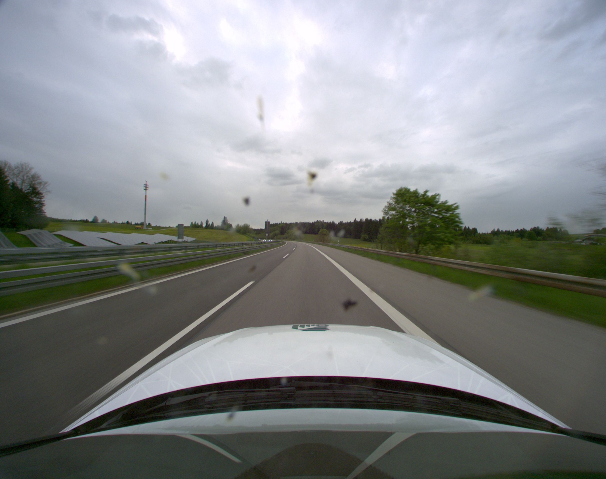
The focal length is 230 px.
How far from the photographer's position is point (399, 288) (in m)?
6.83

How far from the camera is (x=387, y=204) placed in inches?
1099

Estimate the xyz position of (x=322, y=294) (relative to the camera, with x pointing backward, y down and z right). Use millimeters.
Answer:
(-6242, 1523, 426)

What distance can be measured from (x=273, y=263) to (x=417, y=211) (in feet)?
67.1

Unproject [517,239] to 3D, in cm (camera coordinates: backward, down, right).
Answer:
(-1523, 7, 1413)

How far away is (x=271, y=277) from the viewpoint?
932cm

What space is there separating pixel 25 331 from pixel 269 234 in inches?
1827

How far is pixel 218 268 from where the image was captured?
516 inches

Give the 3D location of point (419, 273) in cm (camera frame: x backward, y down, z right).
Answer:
(-977, 150, 483)

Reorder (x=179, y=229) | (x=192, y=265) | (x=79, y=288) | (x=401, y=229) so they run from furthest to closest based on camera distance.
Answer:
(x=179, y=229)
(x=401, y=229)
(x=192, y=265)
(x=79, y=288)

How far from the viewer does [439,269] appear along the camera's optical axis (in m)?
9.06

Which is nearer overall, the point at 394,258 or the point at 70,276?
the point at 70,276

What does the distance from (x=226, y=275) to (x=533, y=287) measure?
10474 millimetres

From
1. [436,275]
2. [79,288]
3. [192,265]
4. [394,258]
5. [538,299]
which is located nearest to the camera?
[538,299]

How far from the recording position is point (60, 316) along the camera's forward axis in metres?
4.84

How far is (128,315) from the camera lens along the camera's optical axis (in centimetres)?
483

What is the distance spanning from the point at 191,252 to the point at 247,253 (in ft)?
31.1

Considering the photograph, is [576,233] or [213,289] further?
[576,233]

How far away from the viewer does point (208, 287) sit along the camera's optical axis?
298 inches

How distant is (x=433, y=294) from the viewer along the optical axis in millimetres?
6075

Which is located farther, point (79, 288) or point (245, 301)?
point (79, 288)

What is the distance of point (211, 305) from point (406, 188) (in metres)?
22.9

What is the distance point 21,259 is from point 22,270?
1.16 m
